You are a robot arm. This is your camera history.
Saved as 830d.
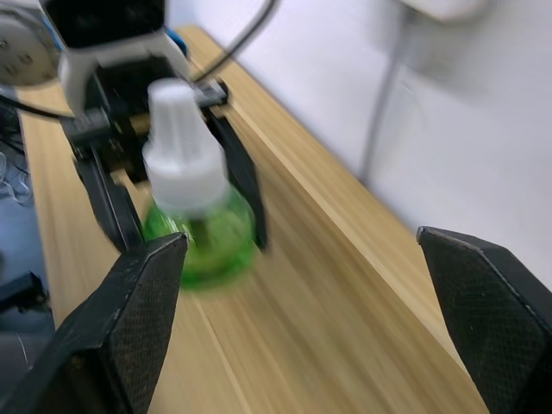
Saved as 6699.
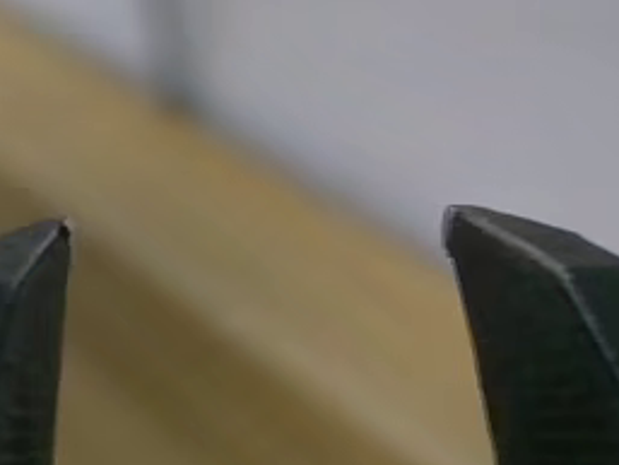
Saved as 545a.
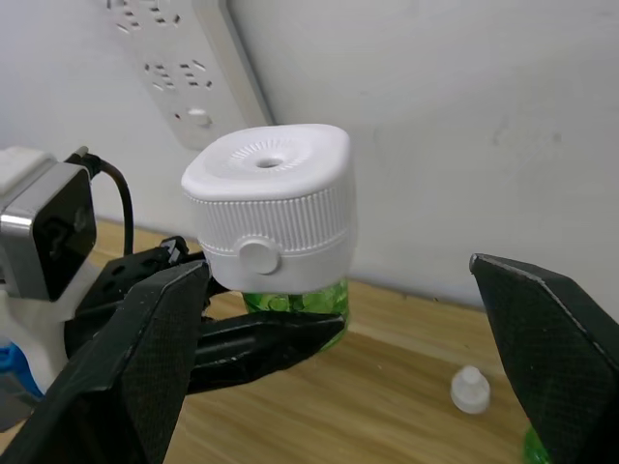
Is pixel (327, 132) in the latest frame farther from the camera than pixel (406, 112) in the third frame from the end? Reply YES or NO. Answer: NO
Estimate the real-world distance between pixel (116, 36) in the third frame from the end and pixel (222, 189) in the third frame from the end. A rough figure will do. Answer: around 9 centimeters
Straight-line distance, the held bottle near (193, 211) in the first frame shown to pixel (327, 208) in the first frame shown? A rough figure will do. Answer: around 20 centimeters
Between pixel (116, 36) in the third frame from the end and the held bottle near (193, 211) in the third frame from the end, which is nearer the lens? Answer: the held bottle near (193, 211) in the third frame from the end
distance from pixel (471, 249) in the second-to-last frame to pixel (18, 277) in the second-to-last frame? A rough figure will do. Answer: around 5 centimeters
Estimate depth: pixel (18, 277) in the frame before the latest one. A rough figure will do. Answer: around 8 centimeters
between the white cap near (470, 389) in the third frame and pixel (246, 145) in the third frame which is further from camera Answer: the white cap near (470, 389) in the third frame
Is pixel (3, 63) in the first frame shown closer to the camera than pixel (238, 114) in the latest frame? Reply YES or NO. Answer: YES
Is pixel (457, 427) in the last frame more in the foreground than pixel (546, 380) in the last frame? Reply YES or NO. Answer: NO
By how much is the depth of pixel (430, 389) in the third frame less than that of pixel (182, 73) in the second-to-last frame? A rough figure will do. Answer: 6 centimeters
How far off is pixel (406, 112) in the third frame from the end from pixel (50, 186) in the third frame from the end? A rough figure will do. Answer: around 33 centimeters
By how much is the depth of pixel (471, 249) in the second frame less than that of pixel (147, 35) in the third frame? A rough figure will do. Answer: 16 centimeters
